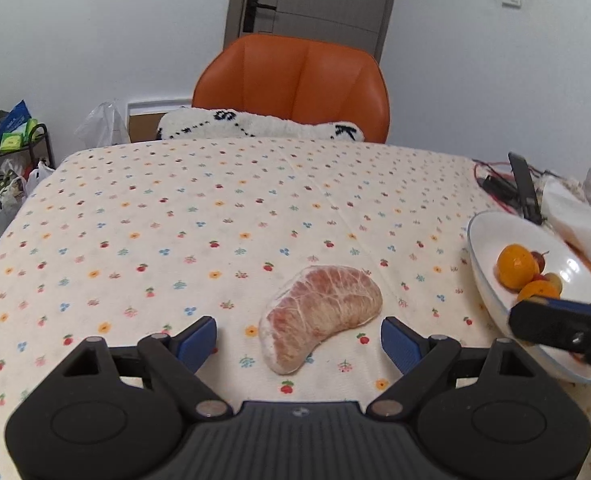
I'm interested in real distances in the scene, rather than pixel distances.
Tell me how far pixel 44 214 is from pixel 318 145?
1.163 ft

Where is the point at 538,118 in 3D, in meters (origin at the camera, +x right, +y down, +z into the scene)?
(0.803, -0.417, 0.691)

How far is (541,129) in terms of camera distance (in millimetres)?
688

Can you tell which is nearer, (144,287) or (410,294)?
(144,287)

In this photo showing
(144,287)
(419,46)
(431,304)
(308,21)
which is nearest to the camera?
(144,287)

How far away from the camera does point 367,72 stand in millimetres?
622

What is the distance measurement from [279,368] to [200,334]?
0.044 m

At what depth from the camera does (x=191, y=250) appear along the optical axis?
0.207 meters

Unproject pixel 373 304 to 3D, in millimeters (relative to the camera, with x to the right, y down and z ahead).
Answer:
(48, 40, 177)

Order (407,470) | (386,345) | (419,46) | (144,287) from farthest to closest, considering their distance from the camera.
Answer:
(419,46) → (144,287) → (386,345) → (407,470)

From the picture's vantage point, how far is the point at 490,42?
0.780 m

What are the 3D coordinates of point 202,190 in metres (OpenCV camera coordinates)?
(-0.088, -0.046, 0.271)

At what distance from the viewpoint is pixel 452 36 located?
95.1 centimetres

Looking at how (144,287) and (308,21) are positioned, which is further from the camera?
(308,21)

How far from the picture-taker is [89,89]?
3.694 ft

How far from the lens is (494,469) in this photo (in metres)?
0.033

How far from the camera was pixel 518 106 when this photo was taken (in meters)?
0.755

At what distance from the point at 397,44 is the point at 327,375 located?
170.9cm

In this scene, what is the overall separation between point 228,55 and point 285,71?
15.0 cm

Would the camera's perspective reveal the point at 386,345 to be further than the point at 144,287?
No

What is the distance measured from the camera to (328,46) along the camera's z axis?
0.657m

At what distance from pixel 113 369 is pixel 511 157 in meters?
0.511

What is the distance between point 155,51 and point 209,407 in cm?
160.8
